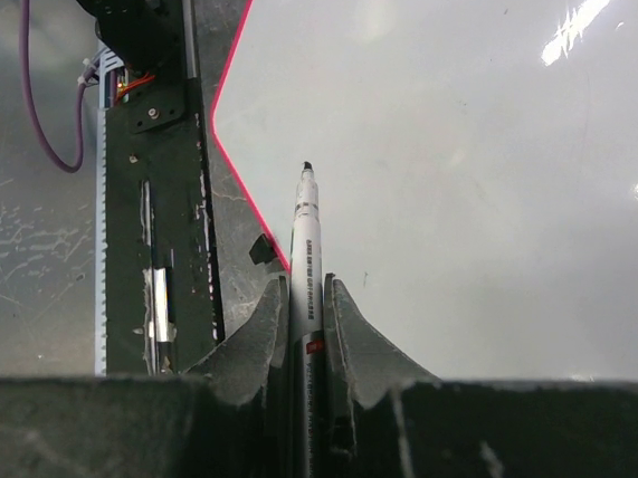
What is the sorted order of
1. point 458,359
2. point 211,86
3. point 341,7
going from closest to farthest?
point 458,359 → point 341,7 → point 211,86

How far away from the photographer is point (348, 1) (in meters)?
0.288

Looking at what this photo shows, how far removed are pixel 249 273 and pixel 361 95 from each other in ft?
0.662

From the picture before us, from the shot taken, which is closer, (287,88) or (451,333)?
(451,333)

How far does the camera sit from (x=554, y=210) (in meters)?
0.214

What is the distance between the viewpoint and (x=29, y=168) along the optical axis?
0.557m

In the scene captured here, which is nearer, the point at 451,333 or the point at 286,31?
the point at 451,333

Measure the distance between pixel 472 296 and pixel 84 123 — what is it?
0.490 m

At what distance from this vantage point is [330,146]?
1.031 feet

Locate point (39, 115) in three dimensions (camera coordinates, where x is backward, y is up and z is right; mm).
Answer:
(-583, 151, -342)

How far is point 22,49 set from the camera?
2.074 ft

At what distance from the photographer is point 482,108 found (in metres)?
0.233

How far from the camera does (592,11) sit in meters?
0.193

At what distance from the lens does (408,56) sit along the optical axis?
0.850 ft

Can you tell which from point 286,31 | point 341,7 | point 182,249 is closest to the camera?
point 341,7

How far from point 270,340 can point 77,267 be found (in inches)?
18.09

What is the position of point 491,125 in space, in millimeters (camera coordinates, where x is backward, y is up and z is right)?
(-230, 54, 82)

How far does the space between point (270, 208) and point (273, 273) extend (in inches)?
2.42

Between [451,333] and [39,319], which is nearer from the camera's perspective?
[451,333]

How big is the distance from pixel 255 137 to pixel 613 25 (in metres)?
0.267

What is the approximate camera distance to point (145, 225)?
0.476 metres

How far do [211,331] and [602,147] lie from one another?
330 mm

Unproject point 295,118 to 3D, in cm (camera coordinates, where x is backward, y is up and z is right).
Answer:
(-34.1, 8.5, -1.7)
